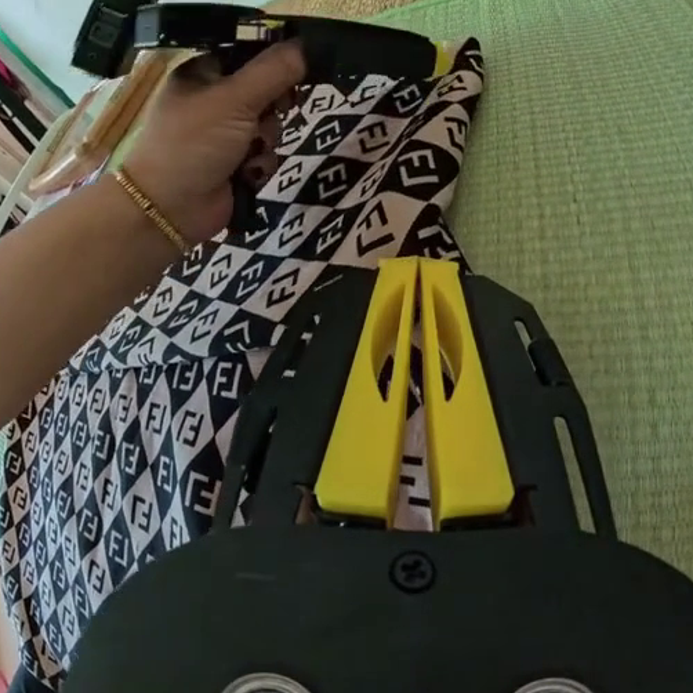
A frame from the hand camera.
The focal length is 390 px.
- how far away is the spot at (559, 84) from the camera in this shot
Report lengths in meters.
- approx. 0.219 m
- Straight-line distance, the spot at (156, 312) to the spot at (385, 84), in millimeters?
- approx. 290 mm
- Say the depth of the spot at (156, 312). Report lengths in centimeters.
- approx. 34.5 cm
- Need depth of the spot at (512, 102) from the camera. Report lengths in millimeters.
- approx. 236 mm
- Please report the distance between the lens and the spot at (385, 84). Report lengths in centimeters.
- approx. 28.4 cm
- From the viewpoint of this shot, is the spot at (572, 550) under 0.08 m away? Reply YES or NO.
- YES
